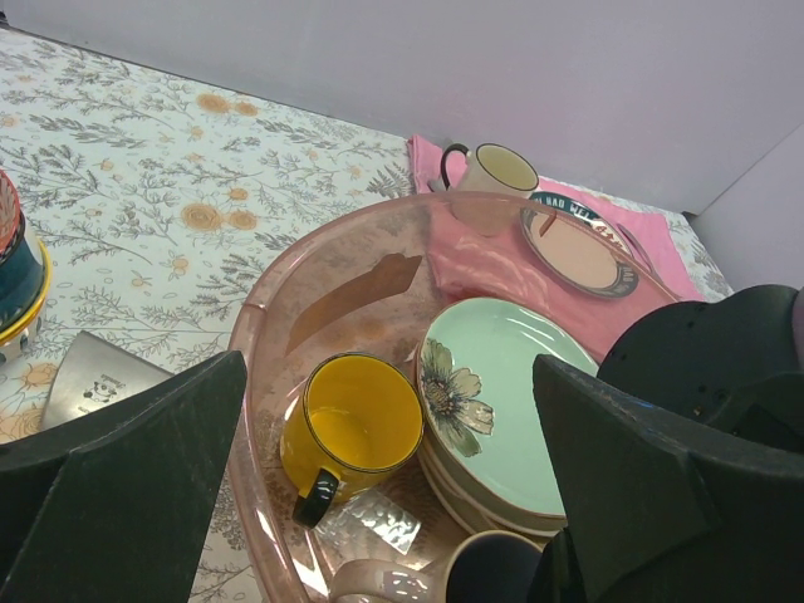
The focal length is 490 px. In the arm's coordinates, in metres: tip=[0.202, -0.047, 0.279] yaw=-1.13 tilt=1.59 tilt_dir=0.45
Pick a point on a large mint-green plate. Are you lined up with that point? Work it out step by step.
Large mint-green plate: pixel (481, 346)
Where the gripper would land if lowered straight down: (240, 565)
Error right in the image: about 0.163 m
Error up in the image: about 0.176 m
Image right, in the arm's axes = (cos(yaw), sin(yaw)) = (cos(-1.13), sin(-1.13)) = (0.427, -0.904)
Image up, in the arm's axes = (-sin(yaw), cos(yaw)) = (0.904, 0.427)
Move = error right * image right + error up * image up = 0.163 * (0.427, -0.904) + 0.176 * (0.904, 0.427) = (0.229, -0.072) m
Target = tip + move = (0.202, -0.047) + (0.229, -0.072) = (0.431, -0.119) m
Distance to move = sqrt(0.229^2 + (-0.072)^2) = 0.240 m
Lined up (within 0.02 m)? 0.240 >= 0.02, so no
